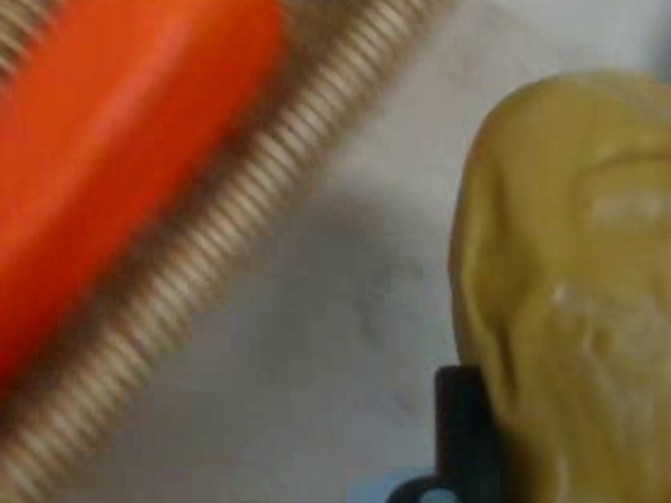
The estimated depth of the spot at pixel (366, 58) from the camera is 274 mm.
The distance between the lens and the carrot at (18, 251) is 305 mm.
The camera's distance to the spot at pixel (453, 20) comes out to 351 mm.
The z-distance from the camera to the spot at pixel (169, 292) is 261 mm.
